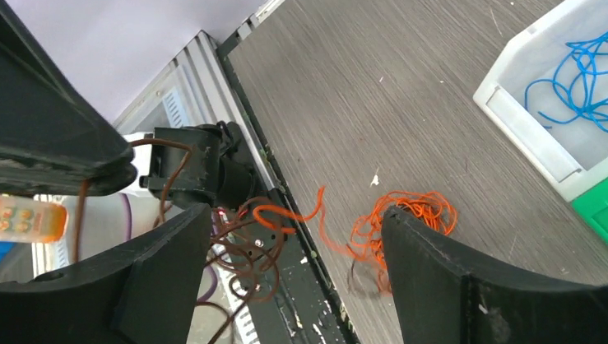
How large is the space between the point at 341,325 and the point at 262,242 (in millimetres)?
135

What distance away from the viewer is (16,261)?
0.804 metres

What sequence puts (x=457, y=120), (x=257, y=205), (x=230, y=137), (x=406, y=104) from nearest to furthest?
(x=457, y=120), (x=406, y=104), (x=257, y=205), (x=230, y=137)

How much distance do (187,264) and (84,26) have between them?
0.570 metres

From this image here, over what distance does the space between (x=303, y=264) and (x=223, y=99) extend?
28.6 centimetres

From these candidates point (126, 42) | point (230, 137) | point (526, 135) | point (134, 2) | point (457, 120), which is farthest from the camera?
point (126, 42)

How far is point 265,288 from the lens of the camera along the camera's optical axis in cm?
43.3

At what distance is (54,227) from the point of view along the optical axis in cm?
66.8

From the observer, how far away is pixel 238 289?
45.5 cm

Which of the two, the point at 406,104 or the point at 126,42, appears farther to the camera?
the point at 126,42

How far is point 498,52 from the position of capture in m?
0.359

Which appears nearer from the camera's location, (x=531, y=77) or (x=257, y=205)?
(x=531, y=77)

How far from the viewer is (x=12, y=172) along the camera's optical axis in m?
0.086

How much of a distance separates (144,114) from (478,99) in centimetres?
56.3

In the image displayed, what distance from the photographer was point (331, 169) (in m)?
0.428

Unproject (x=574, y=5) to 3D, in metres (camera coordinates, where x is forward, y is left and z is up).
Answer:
(0.264, -0.202, 0.124)

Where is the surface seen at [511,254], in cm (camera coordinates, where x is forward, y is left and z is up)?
(31.5, -18.4, -7.3)

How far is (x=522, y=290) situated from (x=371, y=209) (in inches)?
13.20

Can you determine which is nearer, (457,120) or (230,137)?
(457,120)

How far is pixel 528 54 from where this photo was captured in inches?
11.40

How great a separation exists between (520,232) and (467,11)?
0.239 meters

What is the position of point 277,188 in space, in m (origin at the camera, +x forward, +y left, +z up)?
(0.466, 0.034, -0.022)

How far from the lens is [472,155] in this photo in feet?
1.148
